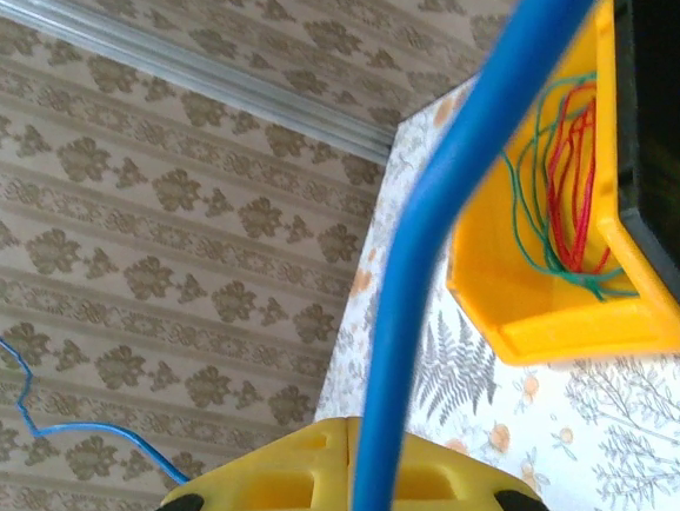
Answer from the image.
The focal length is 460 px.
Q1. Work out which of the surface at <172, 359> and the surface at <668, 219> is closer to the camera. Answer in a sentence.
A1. The surface at <668, 219> is nearer.

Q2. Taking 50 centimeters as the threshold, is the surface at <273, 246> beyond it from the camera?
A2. Yep.

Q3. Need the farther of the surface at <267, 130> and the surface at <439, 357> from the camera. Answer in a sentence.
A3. I think the surface at <267, 130>.

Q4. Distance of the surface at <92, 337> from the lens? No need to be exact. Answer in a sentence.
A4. The surface at <92, 337> sits about 68 centimeters away.

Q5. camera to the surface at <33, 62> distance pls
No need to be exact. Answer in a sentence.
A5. The surface at <33, 62> sits about 66 centimeters away.

